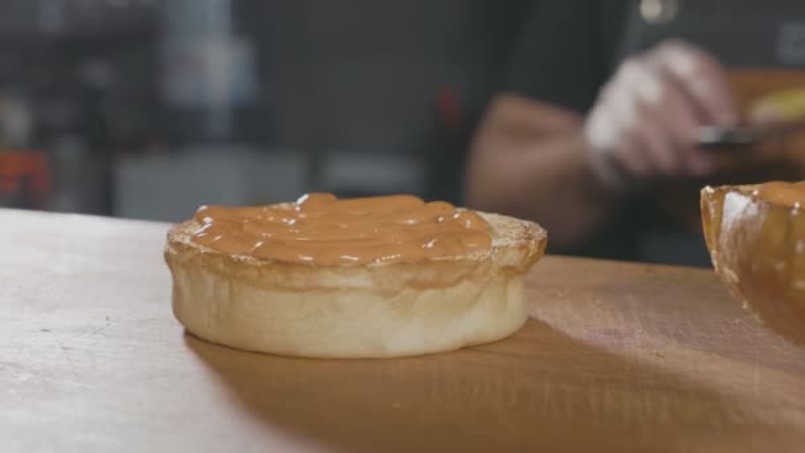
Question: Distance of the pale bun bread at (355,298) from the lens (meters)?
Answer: It's about 0.442 meters away.

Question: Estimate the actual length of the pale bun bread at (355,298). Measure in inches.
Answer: It comes to about 4.1 inches.

